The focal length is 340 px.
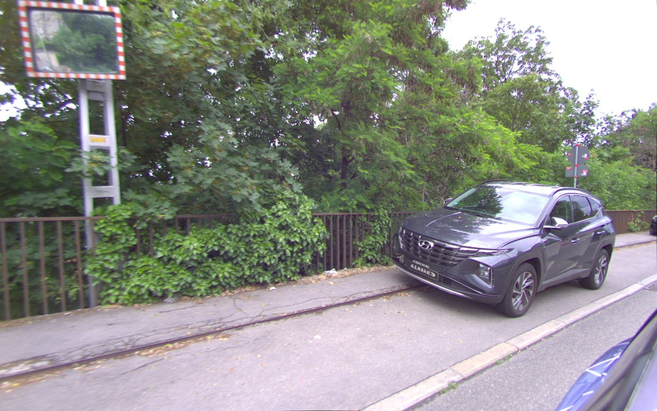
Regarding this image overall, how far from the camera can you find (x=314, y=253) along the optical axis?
9824mm

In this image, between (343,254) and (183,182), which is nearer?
(183,182)

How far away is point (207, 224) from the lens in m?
4.55

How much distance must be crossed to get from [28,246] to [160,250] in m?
1.55

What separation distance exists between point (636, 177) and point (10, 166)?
88.9 ft

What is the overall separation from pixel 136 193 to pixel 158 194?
42cm

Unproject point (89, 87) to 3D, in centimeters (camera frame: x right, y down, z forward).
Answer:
(-264, -123, 382)

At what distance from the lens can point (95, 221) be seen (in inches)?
147

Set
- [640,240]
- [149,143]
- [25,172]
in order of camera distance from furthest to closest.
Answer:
[640,240]
[149,143]
[25,172]

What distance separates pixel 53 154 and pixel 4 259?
1242 mm

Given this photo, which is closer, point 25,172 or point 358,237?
point 25,172

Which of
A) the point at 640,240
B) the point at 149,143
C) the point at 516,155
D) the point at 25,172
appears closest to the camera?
the point at 25,172

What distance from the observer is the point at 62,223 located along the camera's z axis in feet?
11.7

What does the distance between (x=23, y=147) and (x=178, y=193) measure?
187 cm

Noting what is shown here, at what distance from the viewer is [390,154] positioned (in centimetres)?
560

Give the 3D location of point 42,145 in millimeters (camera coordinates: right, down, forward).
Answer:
(-3185, -615, 3838)

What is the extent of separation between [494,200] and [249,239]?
4.64 metres

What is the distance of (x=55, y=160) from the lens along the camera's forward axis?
13.4ft

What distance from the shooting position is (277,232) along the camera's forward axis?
4.59m

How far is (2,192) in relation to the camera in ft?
15.2

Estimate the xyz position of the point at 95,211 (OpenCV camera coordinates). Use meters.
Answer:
(-2.57, 0.11, 3.82)

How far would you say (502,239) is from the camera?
4.10 meters

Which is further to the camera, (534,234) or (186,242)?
(534,234)
